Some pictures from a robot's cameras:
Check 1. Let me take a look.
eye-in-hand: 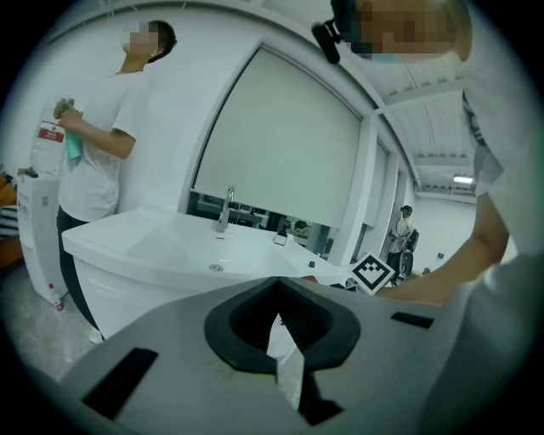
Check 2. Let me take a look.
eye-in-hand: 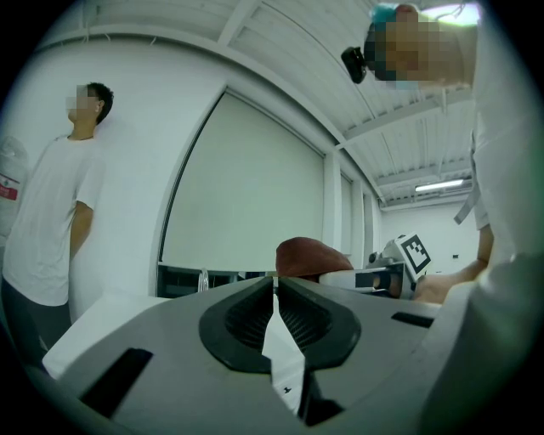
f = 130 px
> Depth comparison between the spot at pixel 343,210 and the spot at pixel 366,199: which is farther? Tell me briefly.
the spot at pixel 366,199
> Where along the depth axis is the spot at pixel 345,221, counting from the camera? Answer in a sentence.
The camera is 2.02 m from the spot at pixel 345,221.
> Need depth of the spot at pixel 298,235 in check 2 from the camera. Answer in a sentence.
It's 1.26 m away.
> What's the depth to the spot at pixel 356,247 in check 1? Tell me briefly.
Estimated at 2.02 m.
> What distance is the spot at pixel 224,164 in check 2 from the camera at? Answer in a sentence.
Its depth is about 0.90 m.
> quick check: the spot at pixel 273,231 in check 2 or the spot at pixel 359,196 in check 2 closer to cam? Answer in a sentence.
The closer one is the spot at pixel 273,231 in check 2.
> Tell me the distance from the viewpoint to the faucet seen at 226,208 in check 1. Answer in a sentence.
It's 0.61 m away.
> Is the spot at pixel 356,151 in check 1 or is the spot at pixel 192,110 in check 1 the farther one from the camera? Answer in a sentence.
The more distant is the spot at pixel 356,151 in check 1.
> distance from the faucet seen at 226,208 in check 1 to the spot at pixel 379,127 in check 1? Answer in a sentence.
That's roughly 2.37 m.
